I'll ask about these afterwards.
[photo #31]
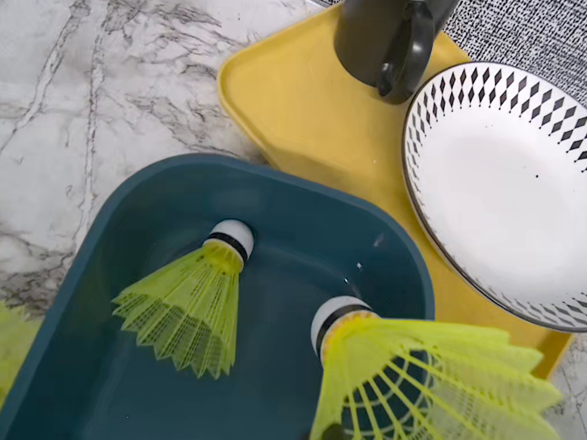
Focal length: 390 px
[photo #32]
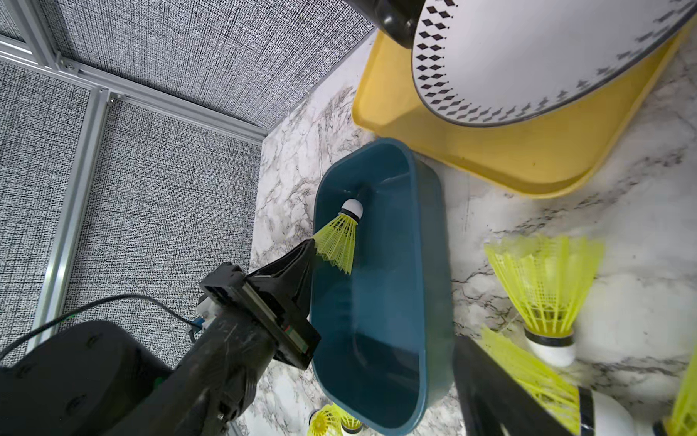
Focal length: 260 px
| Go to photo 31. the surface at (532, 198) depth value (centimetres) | 31.0 |
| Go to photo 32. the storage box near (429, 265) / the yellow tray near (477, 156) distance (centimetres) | 11.0 |
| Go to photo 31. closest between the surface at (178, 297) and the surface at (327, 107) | surface at (178, 297) |
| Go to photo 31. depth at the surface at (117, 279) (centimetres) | 19.8 |
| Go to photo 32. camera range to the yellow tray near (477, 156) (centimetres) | 24.9 |
